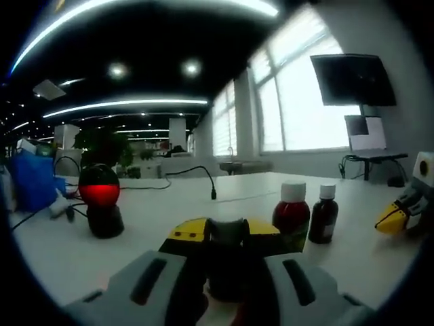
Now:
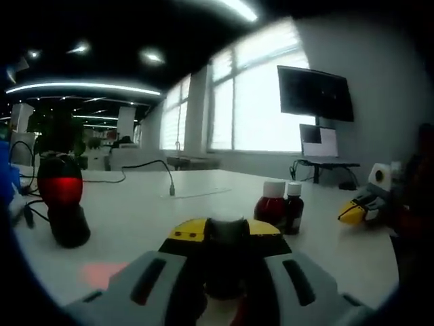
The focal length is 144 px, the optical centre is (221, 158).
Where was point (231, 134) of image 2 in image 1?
[281, 134]
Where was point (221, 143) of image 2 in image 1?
[272, 145]
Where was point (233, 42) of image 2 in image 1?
[265, 40]
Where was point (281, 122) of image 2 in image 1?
[325, 116]
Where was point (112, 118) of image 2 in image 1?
[163, 130]
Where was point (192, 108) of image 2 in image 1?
[240, 112]
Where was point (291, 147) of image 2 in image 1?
[340, 142]
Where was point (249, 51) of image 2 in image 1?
[282, 47]
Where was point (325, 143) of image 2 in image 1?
[372, 134]
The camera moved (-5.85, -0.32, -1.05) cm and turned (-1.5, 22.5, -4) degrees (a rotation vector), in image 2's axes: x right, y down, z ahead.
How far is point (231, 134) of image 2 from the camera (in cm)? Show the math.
In image 1: (281, 134)
Lens distortion: too large to triangulate
Depth ≈ 220.9 cm
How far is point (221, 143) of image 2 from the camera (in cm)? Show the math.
In image 1: (272, 145)
Lens distortion: small
Without the rotation = (272, 145) rotated by (1.5, -22.5, 4) degrees = (214, 143)
Parallax in x = 214 - 221 = -7 px, too small to triangulate
Depth ≈ 239.1 cm
